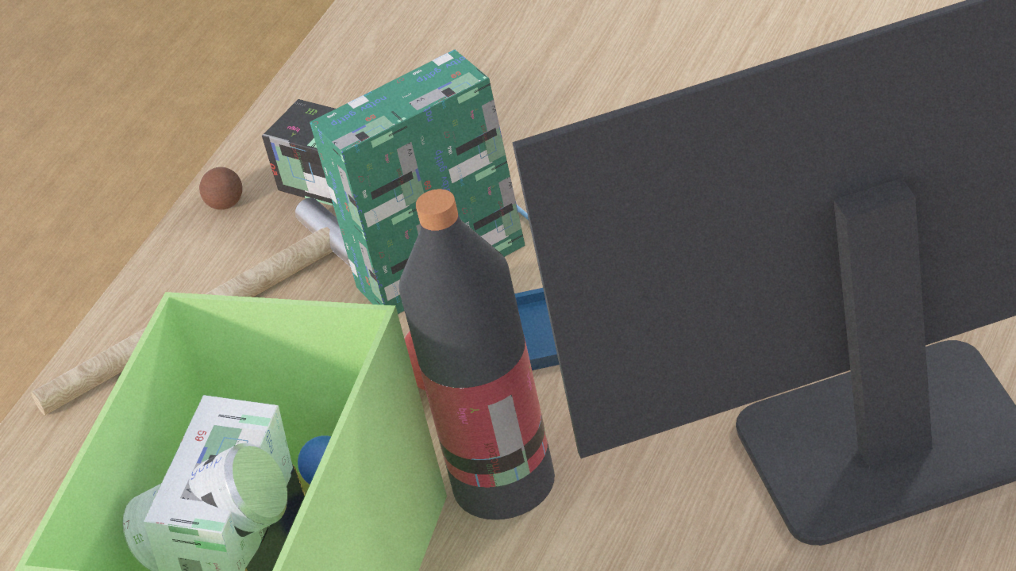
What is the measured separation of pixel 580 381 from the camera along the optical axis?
177.7cm

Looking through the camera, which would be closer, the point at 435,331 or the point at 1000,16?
the point at 1000,16

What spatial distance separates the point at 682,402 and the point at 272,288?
537 mm

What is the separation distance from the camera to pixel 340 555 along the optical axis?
5.698 ft

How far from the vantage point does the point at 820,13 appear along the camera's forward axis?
2.390 m

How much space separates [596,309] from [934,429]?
13.79 inches

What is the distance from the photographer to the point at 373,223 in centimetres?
207.5

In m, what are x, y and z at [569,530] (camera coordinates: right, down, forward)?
(0.051, 0.203, 1.909)

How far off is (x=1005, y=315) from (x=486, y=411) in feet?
1.396

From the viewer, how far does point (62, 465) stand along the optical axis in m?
2.072

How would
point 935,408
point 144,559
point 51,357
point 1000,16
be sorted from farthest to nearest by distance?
point 51,357 → point 935,408 → point 144,559 → point 1000,16

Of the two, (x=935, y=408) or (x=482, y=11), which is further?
(x=482, y=11)

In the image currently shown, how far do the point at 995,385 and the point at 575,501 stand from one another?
0.365 meters

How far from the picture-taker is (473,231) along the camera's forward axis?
1791mm

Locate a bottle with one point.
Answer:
[475, 365]

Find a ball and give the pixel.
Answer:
(221,188)

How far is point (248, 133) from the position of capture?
2.402 meters

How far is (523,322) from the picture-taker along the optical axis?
6.912ft

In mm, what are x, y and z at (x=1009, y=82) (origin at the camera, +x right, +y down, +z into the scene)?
(371, -150, 1714)
